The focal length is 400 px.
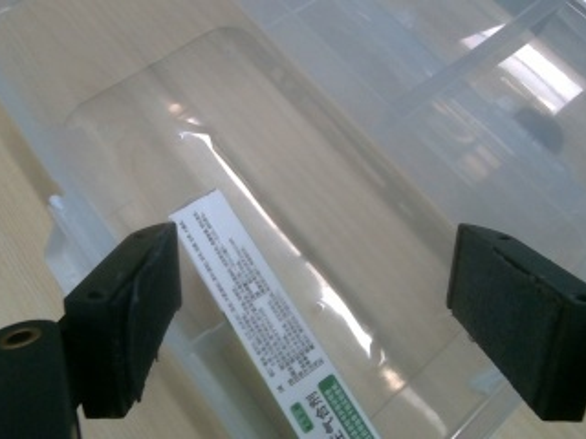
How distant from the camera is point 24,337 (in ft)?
0.21

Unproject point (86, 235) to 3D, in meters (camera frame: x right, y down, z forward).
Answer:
(-0.091, 0.007, 0.172)

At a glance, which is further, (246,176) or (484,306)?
(246,176)

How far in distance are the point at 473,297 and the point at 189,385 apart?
206mm

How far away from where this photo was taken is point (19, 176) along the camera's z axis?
0.28 metres

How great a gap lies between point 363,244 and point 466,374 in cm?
10.7

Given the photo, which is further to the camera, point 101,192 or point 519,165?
point 519,165

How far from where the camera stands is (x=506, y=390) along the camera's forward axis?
26.2 centimetres

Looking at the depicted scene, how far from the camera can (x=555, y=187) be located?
0.31 meters

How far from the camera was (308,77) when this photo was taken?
0.32m

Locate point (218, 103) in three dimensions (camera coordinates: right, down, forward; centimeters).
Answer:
(-5.8, -9.1, 31.1)

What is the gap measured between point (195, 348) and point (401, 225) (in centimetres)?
16.6

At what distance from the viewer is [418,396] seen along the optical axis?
25.7 cm

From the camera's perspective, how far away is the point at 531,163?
31.4 cm

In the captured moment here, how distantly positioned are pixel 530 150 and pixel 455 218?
8.7 centimetres

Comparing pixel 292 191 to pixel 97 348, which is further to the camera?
pixel 292 191

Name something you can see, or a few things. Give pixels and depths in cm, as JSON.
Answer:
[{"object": "box", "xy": [110, 110], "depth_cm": 30.1}]

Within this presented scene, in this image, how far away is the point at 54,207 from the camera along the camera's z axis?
0.17m
